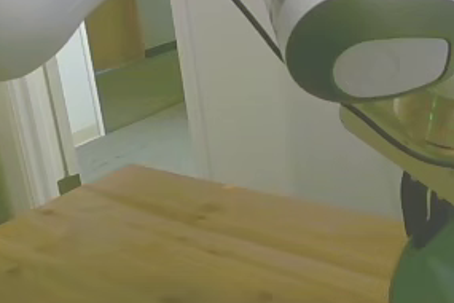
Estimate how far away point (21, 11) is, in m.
0.323
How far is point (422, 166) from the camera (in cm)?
50.9
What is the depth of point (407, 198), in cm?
55.9
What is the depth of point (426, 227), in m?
0.556
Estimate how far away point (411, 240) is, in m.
0.583
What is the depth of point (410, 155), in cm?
51.5
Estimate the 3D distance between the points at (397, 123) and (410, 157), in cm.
3.0
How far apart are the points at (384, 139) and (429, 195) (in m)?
0.061
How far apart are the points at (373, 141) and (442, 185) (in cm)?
7.1
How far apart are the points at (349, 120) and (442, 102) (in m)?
0.141
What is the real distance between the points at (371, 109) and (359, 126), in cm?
2.8
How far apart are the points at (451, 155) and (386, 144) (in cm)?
6.5
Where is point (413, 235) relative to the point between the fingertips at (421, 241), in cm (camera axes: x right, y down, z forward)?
-1.2, -0.9, -1.3
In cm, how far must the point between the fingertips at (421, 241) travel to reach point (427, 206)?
6.7
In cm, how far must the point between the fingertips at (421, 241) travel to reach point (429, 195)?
8.1
